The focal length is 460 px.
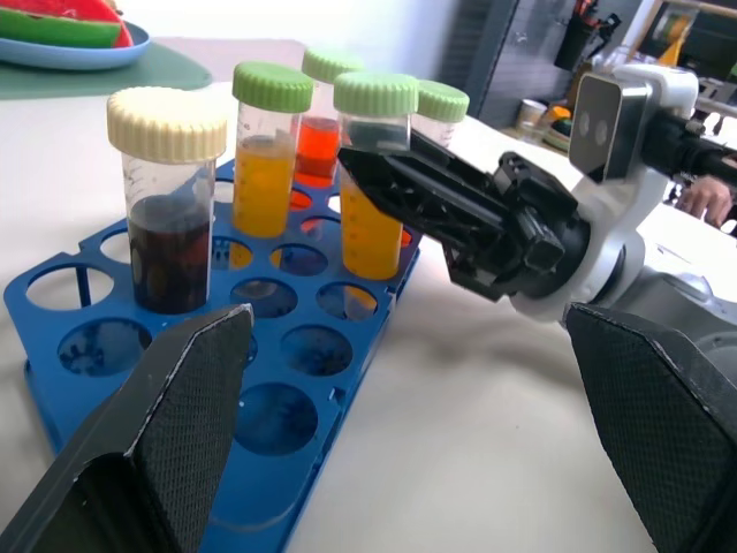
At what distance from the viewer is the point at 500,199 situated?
0.203 m

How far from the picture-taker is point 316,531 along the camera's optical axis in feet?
0.526

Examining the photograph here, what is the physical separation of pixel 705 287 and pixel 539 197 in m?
0.099

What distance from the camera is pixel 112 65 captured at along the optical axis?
17.29 inches

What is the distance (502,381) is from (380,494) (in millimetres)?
99

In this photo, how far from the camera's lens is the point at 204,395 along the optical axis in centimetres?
7.6

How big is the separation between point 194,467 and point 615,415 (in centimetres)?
7.4

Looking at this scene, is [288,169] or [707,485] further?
[288,169]

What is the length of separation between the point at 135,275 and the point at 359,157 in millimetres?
94

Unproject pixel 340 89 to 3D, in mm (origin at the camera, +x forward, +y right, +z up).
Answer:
(176, -10, 73)

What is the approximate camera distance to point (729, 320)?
0.203 metres

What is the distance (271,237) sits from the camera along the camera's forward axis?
0.224 metres

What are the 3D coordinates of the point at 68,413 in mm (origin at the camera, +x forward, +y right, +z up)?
(129, -86, -39)

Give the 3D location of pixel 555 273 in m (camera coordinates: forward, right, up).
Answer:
(0.202, 0.084, 0.002)

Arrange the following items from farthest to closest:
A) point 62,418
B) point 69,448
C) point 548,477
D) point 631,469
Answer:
point 548,477 > point 62,418 > point 631,469 > point 69,448

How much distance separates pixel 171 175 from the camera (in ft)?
0.448

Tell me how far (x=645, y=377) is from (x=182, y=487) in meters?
0.075

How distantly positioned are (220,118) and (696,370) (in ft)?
0.441

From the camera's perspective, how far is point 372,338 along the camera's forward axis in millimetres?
183

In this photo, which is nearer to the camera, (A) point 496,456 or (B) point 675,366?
(B) point 675,366

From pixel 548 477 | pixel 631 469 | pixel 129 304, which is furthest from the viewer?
pixel 548 477

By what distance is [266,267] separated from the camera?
20.5 centimetres

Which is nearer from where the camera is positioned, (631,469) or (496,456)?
(631,469)
